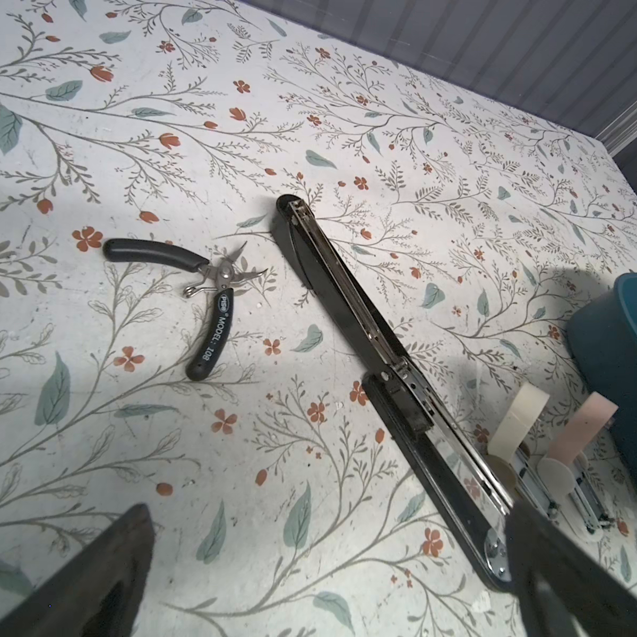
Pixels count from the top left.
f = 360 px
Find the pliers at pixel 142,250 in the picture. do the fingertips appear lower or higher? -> The fingertips are lower in the picture.
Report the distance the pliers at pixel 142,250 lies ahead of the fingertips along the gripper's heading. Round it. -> Approximately 15 centimeters.
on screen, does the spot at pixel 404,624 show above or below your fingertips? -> The spot at pixel 404,624 appears below the fingertips in the camera image.
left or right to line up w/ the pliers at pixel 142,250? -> Going by the photo, left.
